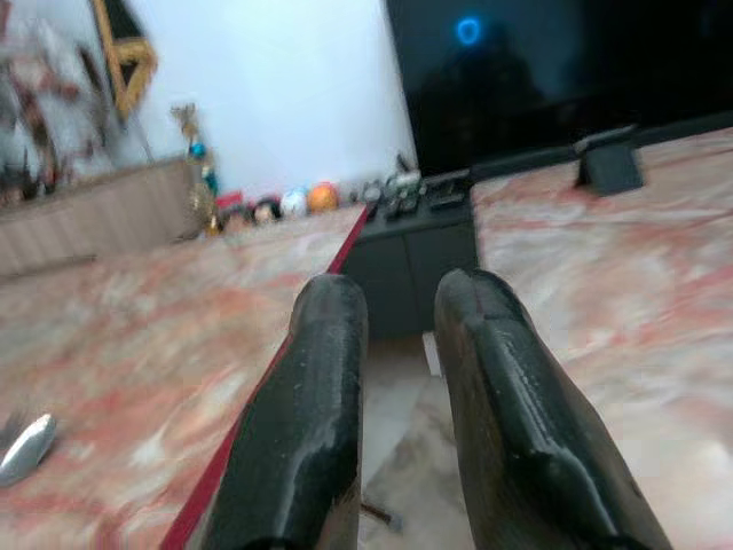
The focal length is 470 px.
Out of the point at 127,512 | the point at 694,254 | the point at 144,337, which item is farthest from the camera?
the point at 144,337

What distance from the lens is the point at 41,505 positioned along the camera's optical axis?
0.321 metres

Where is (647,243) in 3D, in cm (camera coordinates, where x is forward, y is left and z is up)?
(44.2, -26.6, 3.0)

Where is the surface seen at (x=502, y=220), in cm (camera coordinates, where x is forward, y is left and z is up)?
(62.1, -17.7, 7.2)

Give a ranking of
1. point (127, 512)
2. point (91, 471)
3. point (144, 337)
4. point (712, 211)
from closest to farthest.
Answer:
1. point (127, 512)
2. point (91, 471)
3. point (712, 211)
4. point (144, 337)

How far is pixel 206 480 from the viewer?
0.313 meters

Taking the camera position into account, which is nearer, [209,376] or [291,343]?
[291,343]

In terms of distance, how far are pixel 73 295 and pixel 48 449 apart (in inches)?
22.66

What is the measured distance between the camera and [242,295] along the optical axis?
62.7 cm

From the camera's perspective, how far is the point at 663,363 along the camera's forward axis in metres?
0.286

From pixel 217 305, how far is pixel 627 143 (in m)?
0.576

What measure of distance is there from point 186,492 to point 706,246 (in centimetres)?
45.7

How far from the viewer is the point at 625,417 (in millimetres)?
256

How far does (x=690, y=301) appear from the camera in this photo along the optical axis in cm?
33.8

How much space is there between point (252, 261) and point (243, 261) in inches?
0.93

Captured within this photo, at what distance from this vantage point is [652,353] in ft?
0.976

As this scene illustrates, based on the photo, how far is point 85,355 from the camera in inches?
22.35

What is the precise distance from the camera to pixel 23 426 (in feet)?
1.431

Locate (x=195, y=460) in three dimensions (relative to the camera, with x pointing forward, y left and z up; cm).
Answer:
(32.6, 12.3, -13.1)

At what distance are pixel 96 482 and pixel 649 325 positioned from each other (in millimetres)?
407

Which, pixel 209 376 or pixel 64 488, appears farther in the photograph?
pixel 209 376

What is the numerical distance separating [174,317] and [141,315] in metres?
0.080

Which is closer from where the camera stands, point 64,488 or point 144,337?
point 64,488
